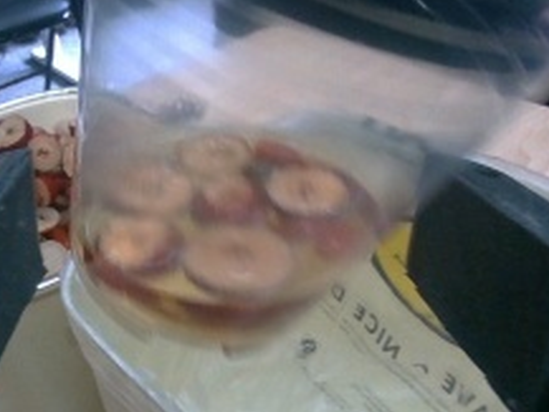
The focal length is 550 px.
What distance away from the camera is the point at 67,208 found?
225 mm

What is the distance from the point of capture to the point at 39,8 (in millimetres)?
1224

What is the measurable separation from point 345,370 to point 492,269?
0.221 metres

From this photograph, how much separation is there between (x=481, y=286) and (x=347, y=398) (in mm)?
215

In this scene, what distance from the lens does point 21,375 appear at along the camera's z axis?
22.7 centimetres

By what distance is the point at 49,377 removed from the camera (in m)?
0.231

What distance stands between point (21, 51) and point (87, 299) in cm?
217.2

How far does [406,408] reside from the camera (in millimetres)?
287

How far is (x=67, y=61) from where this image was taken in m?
1.873

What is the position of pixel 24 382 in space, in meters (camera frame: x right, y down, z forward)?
(-0.109, 0.078, 0.230)

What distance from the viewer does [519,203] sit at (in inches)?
3.46

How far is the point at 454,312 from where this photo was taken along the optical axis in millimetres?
99

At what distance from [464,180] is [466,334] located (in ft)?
0.081

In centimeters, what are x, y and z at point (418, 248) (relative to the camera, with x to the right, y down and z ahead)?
(2.5, 0.8, 10.6)

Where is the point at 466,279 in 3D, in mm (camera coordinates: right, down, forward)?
(30, 11, 95)

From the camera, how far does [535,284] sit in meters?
0.081
